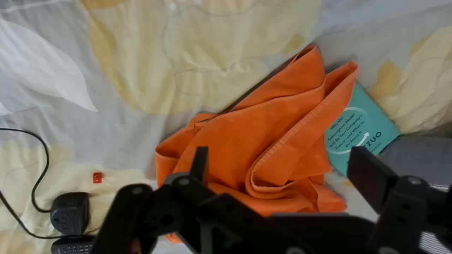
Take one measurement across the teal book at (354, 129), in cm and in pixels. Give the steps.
Actual size ~ 14.5 cm
Opposite edges: (327, 154), (379, 108)
Size in the image = sqrt((379 - 327)**2 + (154 - 108)**2) = 69 px
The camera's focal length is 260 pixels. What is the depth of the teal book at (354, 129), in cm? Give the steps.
Distance from the camera = focal length * actual size / size in the image = 260 * 14.5 / 69 = 54.6 cm
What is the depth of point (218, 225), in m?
0.086
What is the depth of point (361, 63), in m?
0.518
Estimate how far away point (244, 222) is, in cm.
8.4
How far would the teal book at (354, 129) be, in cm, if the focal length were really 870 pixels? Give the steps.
Distance from the camera = focal length * actual size / size in the image = 870 * 14.5 / 69 = 182.8 cm
